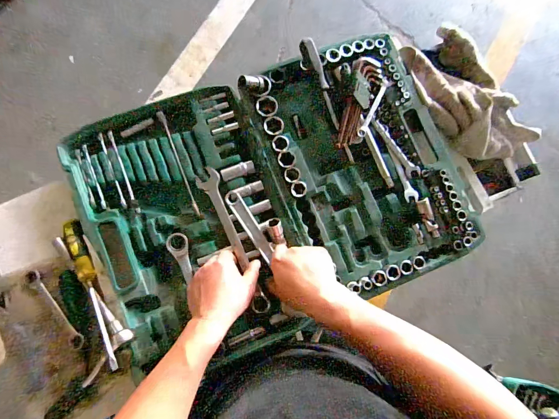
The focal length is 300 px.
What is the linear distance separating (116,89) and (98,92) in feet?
0.270

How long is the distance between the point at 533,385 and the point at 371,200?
420mm

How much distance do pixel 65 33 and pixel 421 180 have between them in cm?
169.3

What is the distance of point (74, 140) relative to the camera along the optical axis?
499 mm

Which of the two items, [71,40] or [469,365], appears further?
[71,40]

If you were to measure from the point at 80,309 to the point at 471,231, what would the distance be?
0.662 meters

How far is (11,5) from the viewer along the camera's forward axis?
4.025 ft

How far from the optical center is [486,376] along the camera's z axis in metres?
0.333

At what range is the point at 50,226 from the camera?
1.804ft

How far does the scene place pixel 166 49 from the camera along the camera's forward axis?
1661mm

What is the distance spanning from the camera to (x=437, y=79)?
1.841 feet

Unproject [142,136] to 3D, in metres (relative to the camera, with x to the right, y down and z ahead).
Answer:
(-0.237, -0.127, 0.527)

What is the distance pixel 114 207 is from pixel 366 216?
426 millimetres

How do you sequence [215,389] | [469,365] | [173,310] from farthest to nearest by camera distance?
[173,310], [215,389], [469,365]

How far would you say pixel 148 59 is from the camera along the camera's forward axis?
1577mm

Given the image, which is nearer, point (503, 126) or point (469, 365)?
point (469, 365)

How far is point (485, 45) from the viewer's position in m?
1.380

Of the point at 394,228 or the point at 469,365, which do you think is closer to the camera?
the point at 469,365

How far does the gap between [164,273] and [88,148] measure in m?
0.245

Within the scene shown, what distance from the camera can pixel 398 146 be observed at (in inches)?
21.55

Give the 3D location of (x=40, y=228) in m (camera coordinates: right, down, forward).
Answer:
(-0.424, 0.033, 0.539)

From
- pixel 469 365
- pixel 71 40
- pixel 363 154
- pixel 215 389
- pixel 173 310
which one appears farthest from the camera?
pixel 71 40

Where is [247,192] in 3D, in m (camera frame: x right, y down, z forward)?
(-0.056, -0.029, 0.527)
